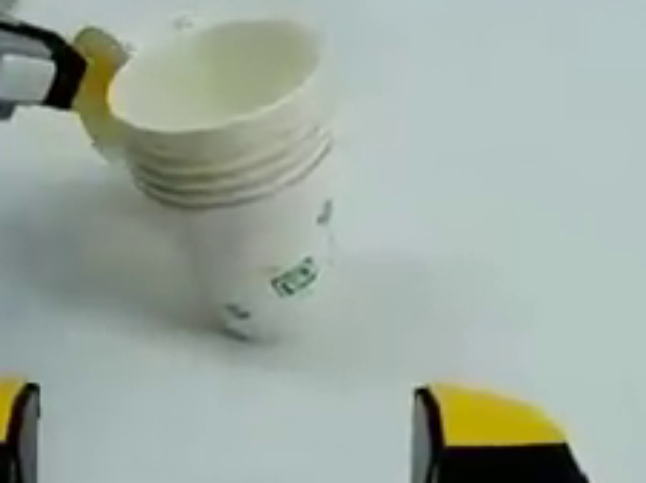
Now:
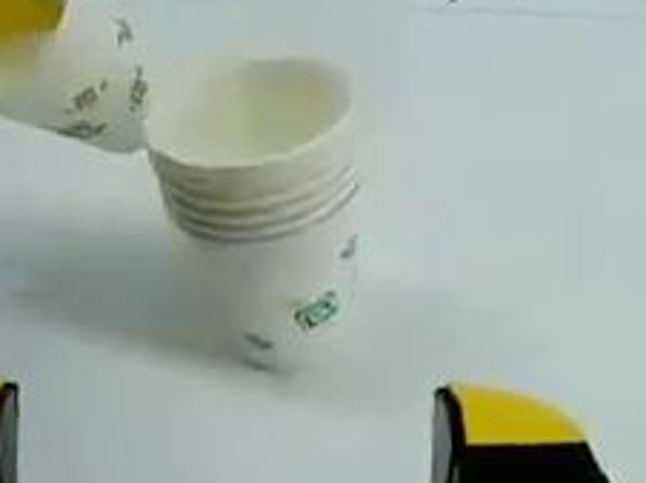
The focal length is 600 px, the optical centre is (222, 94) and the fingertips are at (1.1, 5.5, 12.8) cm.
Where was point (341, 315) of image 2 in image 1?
[319, 282]
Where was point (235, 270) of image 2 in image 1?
[209, 237]
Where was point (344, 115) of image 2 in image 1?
[312, 74]
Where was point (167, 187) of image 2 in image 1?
[132, 156]
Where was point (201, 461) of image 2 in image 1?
[183, 436]
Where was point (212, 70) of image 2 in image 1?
[183, 36]
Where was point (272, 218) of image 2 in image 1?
[242, 182]
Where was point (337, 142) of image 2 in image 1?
[305, 101]
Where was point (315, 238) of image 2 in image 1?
[289, 202]
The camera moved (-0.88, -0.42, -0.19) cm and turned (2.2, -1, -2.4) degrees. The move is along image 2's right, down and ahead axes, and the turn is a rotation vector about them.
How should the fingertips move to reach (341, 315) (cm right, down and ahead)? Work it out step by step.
Same point in image 1: (319, 282)
Lens distortion: too large to triangulate
Estimated depth ≈ 23.0 cm
Right of the camera ≈ 4.9 cm
Down from the camera ≈ 9.1 cm
From the fingertips = (right, down, depth) − fingertips = (4.9, 9.1, 23.0) − (1.1, 5.5, 12.8) = (3.8, 3.6, 10.2) cm
Would the fingertips close on that exact spot? no
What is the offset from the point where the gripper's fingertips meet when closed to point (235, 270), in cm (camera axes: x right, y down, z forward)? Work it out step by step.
Same point in image 1: (209, 237)
Lens distortion: too large to triangulate
Estimated depth ≈ 21.2 cm
Right of the camera ≈ 0.5 cm
Down from the camera ≈ 6.4 cm
From the fingertips = (right, down, depth) − fingertips = (0.5, 6.4, 21.2) − (1.1, 5.5, 12.8) = (-0.6, 0.9, 8.4) cm
Would the fingertips close on that exact spot? no
